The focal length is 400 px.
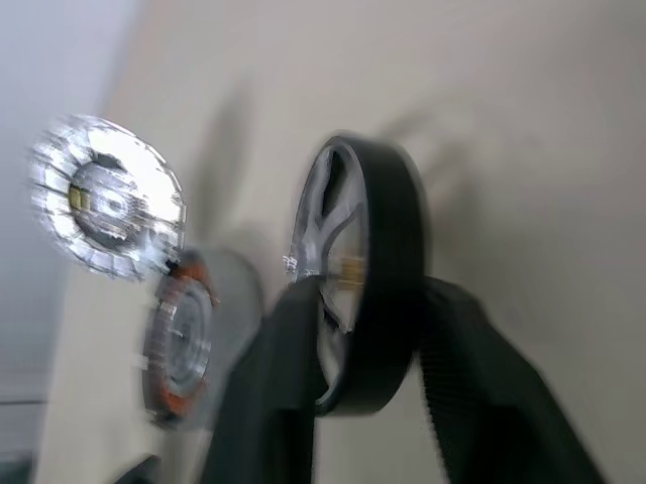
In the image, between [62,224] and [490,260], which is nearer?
[490,260]

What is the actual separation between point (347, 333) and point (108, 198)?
0.193m

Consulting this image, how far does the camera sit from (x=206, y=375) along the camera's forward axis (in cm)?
17.8

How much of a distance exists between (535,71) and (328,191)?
0.062 metres

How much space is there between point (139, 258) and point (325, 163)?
0.518ft

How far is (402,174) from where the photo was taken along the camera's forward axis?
9.1 centimetres

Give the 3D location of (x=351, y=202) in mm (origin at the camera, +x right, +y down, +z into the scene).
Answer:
(8, -11, 104)

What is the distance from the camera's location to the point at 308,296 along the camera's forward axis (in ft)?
0.262

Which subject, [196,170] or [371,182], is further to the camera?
[196,170]

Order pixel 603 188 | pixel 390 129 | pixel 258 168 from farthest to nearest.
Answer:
pixel 258 168 → pixel 390 129 → pixel 603 188

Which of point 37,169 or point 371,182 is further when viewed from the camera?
point 37,169

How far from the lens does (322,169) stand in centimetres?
11.8

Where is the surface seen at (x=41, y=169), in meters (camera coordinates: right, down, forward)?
(-0.152, -0.041, 0.217)

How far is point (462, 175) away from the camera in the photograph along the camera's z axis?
11.3cm

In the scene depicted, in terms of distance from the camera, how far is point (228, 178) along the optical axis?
23.5cm

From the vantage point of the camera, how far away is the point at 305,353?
0.066m

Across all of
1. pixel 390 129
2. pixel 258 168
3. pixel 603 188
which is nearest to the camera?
pixel 603 188

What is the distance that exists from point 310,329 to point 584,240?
6.5cm

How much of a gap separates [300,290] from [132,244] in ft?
0.587

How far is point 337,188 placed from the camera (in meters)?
0.114

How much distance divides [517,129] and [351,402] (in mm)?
79

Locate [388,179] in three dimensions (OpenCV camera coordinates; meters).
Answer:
(0.015, -0.014, 0.089)

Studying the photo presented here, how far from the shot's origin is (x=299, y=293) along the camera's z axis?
0.264ft
